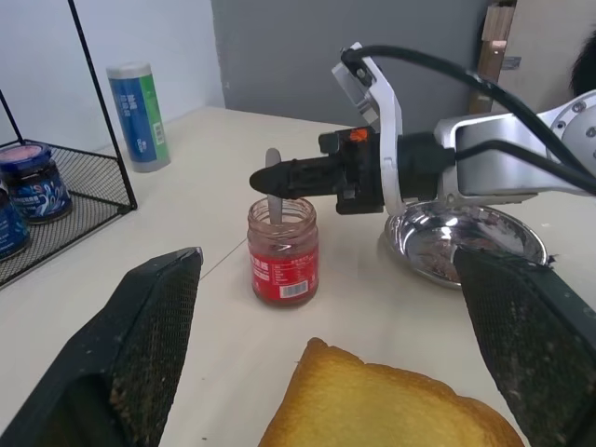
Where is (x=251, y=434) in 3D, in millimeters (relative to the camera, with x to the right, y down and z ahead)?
(-27, 125, 220)

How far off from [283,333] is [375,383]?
82 mm

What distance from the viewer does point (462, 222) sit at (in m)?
0.387

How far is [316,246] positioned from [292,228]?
29mm

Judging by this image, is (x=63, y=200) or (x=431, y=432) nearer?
(x=431, y=432)

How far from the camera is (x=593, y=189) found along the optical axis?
18.5 centimetres

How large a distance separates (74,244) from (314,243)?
274 millimetres

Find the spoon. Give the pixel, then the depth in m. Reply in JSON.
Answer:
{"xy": [272, 158], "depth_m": 0.286}

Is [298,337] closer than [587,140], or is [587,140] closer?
[587,140]

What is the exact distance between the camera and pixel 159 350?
0.070 meters

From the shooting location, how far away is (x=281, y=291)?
294mm

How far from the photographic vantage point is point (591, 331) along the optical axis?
5.9 cm

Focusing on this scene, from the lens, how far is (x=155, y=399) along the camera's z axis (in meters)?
0.068

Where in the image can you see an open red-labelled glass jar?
(282,264)

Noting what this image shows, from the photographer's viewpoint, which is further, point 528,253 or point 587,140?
point 528,253

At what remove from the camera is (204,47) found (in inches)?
32.60

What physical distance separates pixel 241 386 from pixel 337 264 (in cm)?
15.1

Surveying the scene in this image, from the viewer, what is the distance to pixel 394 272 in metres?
0.343

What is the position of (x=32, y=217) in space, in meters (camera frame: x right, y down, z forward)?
(-0.304, -0.012, 0.417)

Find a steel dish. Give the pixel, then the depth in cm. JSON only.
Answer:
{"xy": [402, 224], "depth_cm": 38.1}
